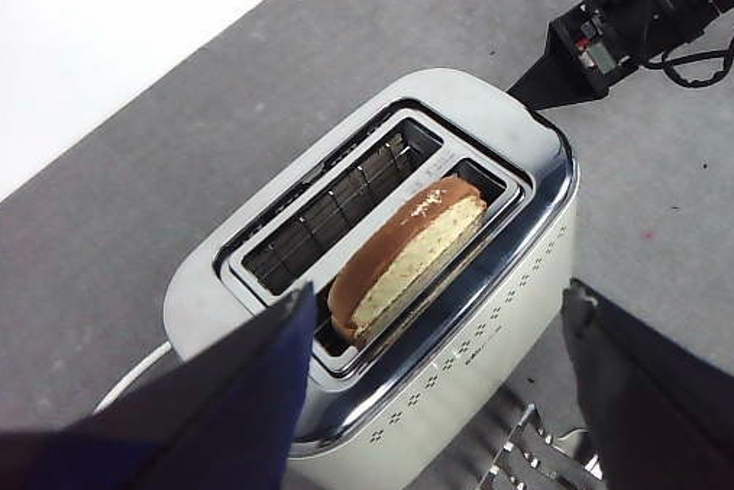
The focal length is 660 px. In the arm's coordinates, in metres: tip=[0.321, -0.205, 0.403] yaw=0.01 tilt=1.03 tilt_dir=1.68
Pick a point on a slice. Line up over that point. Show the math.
Slice: at (406, 257)
Going straight down, the gripper lands: below the picture
Error right in the picture ≈ -0.045 m
Error up in the picture ≈ 0.108 m
Picture right, in the arm's axes = (cos(yaw), sin(yaw)) = (cos(0.01), sin(0.01)) = (1.000, 0.010)
Picture up, in the arm's axes = (-sin(yaw), cos(yaw)) = (-0.010, 1.000)
Move = error right · picture right + error up · picture up = -0.045 · (1.000, 0.010) + 0.108 · (-0.010, 1.000) = (-0.046, 0.108) m
Goal = tip + move = (0.321, -0.205) + (-0.046, 0.108) = (0.275, -0.097) m
Distance to move = √((-0.046)² + 0.108²) = 0.117 m
Lined up already (within 0.02 m)? 0.117 ≥ 0.02, so no
